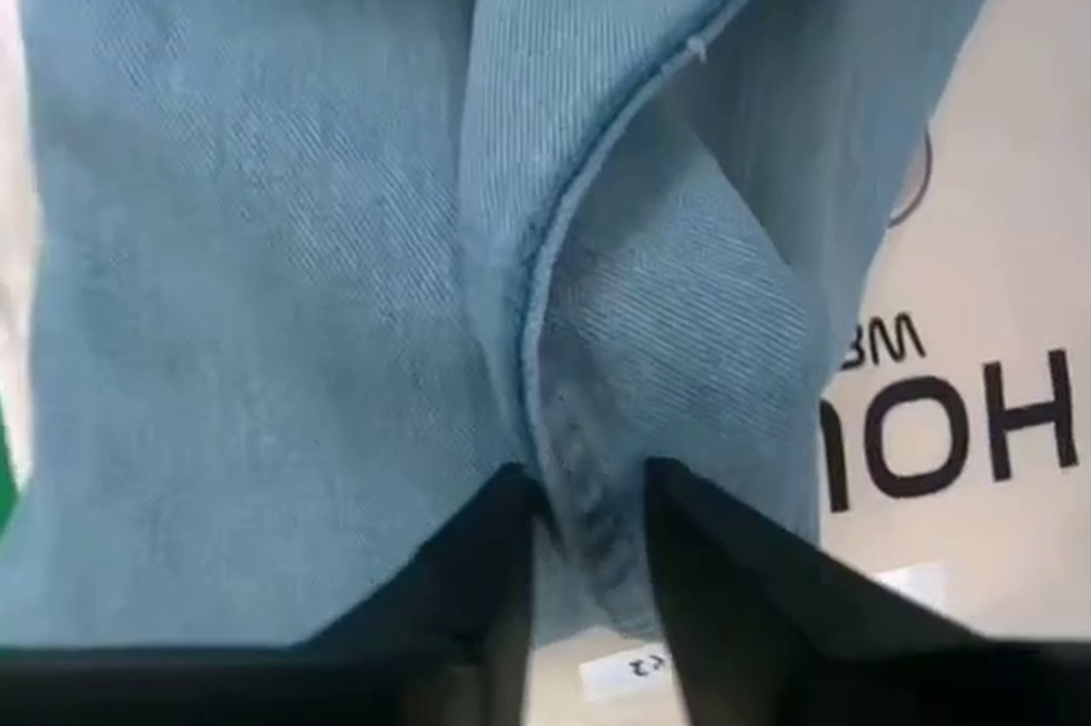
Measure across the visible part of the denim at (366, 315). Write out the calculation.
Physical size ≈ 17.8 cm
Opposite edges: (34, 315), (852, 315)
Size in the image = 852 - 34 = 818 px
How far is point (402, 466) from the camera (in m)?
0.136
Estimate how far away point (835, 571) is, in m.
0.068
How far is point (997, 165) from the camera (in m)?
0.172
